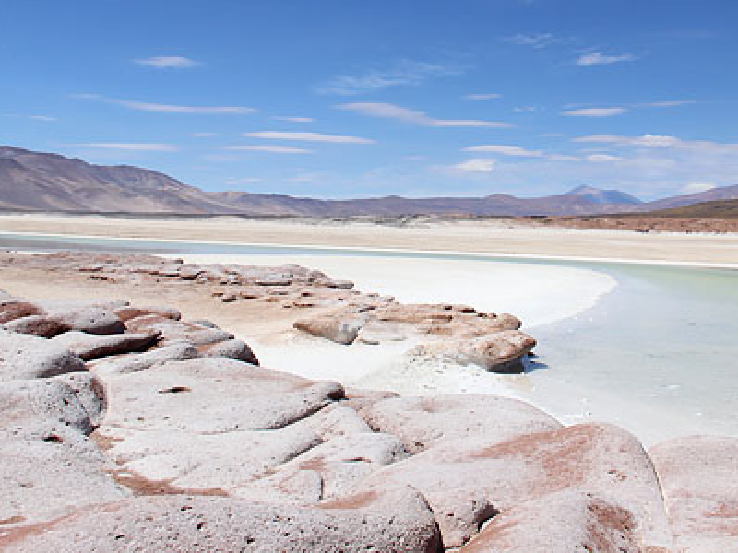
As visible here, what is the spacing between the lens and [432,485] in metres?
4.29

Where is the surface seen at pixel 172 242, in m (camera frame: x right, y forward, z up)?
(-13.15, 49.80, 2.30)

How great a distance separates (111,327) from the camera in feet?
29.9

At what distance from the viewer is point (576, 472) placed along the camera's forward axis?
441cm

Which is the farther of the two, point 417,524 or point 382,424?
point 382,424

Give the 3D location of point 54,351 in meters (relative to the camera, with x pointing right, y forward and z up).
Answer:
(-2.88, 6.91, -0.69)

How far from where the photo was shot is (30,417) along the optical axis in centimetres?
524

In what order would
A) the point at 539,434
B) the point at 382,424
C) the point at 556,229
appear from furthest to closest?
1. the point at 556,229
2. the point at 382,424
3. the point at 539,434

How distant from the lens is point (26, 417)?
5235mm

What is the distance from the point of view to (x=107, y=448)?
5.31m

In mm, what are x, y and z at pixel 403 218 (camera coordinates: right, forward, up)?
(3755, 77685, 6302)

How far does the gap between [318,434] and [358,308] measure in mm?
7498

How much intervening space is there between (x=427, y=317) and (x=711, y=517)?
27.6 ft

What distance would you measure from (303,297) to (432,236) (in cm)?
3669

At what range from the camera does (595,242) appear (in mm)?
46128

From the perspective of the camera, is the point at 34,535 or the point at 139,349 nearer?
the point at 34,535

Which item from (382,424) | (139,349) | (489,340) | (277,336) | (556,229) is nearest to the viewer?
(382,424)

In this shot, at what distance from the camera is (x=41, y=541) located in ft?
9.74

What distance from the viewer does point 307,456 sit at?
511cm

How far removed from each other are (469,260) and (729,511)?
28.2 metres

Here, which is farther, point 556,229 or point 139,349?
point 556,229

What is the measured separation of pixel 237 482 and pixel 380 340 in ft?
22.8

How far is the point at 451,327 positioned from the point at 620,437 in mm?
6952
